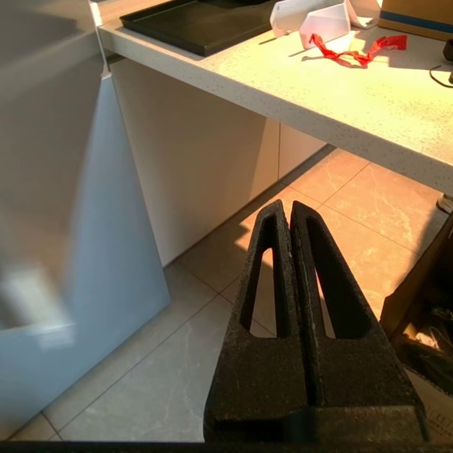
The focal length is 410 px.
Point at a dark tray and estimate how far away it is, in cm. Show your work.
Position in the image: (203, 26)
Opposite edges: (127, 28), (270, 28)
Size in pixels = 270 - 127 = 143 px
Actual size ≈ 27.3 cm
Depth = focal length * actual size / size in pixels = 410 * 27.3 / 143 = 78.3 cm
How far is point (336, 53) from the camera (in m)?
0.675
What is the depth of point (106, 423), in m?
1.076
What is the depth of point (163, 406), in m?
1.103
